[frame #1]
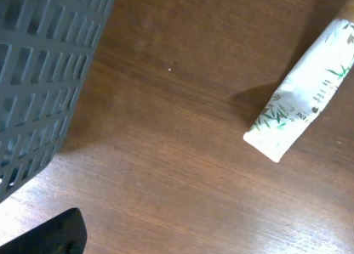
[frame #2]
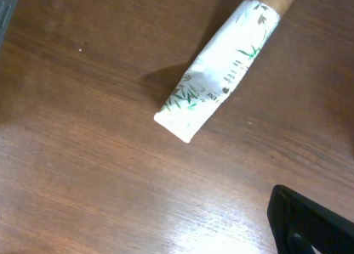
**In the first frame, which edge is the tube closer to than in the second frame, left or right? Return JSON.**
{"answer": "right"}

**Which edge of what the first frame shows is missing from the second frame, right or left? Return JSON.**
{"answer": "left"}

